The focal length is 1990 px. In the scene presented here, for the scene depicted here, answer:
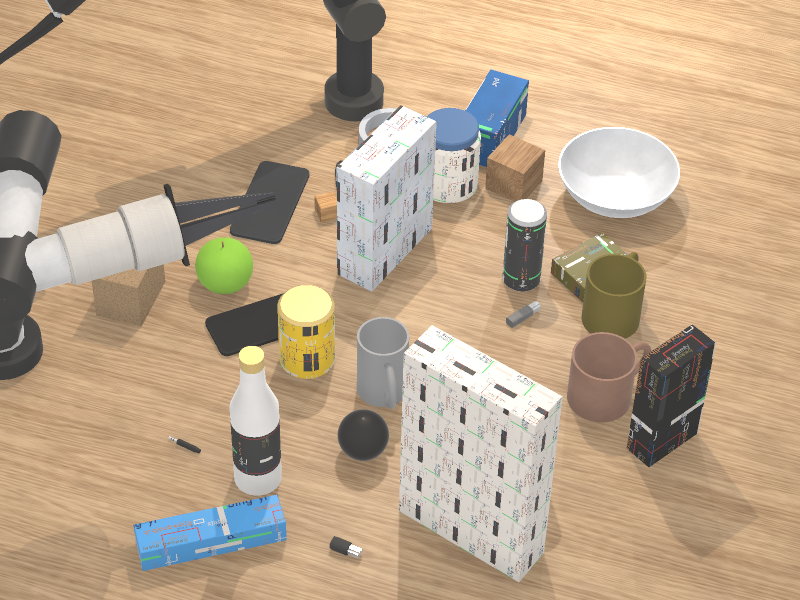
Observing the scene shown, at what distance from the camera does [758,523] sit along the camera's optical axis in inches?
97.79

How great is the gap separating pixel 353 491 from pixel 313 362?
196mm

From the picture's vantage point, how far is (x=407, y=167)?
2.67 m

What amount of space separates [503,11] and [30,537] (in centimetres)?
121.7

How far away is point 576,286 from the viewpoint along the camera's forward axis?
2.73 metres

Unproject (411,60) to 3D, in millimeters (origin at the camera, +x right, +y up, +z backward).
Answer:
(18, 372, -3088)

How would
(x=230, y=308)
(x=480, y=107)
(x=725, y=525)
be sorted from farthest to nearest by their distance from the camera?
(x=480, y=107) > (x=230, y=308) > (x=725, y=525)

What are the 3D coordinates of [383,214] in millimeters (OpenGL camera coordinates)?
(-22, 115, -2666)

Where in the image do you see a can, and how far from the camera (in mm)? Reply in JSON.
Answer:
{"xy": [524, 245], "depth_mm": 2680}

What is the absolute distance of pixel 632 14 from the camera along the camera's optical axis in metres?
3.18

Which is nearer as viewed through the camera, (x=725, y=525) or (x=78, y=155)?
(x=725, y=525)

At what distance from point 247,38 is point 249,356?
2.969 feet

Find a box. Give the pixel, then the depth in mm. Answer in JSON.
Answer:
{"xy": [670, 395], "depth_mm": 2456}

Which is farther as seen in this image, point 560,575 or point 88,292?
point 88,292

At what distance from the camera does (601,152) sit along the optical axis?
291.5 centimetres

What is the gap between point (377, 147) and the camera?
2.65 meters

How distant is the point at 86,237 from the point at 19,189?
103 mm

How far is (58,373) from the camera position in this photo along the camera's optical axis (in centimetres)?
263.3

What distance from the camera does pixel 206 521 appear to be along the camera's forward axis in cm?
242.3
